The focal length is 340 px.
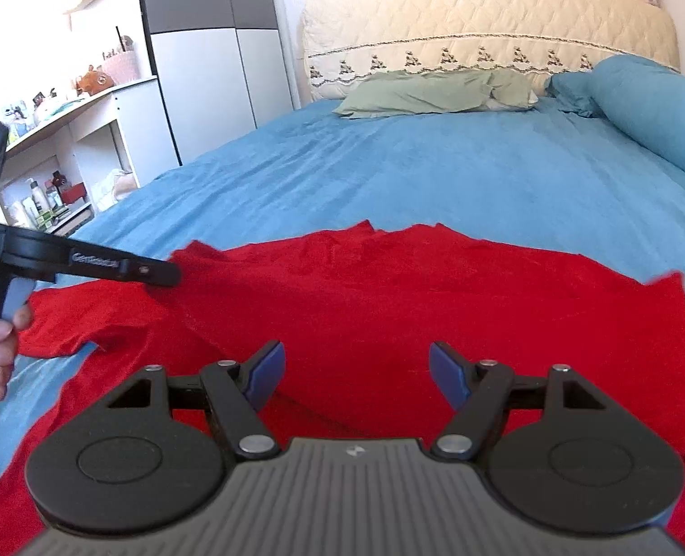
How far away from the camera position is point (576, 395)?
71mm

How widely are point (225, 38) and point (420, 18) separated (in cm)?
80.6

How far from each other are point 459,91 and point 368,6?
60.1 centimetres

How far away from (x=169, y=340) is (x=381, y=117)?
937 millimetres

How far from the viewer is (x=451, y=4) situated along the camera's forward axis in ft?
3.063

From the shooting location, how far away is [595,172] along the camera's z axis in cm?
41.1

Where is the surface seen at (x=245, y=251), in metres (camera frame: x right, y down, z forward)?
(-0.109, -0.029, 0.368)

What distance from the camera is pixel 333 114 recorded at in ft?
3.562

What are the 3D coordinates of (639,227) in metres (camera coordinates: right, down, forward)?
(0.343, -0.058, 0.274)

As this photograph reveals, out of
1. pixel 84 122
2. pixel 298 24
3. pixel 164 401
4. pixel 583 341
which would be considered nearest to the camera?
pixel 164 401

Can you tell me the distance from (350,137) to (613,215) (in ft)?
1.993

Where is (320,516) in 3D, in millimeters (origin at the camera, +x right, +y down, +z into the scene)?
(-4, 37, 43)

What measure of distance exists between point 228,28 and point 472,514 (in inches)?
63.71

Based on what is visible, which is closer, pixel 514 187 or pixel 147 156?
pixel 514 187

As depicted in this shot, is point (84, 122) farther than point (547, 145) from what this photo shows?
Yes

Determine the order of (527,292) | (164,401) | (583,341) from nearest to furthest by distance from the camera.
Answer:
(164,401) → (583,341) → (527,292)

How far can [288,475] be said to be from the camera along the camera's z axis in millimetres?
51

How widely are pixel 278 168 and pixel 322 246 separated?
1.193 ft

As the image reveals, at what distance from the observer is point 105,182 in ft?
3.396

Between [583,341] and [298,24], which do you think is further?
[298,24]

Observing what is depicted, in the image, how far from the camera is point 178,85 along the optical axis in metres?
0.939

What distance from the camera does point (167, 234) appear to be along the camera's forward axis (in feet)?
1.525

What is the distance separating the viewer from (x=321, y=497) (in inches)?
1.83
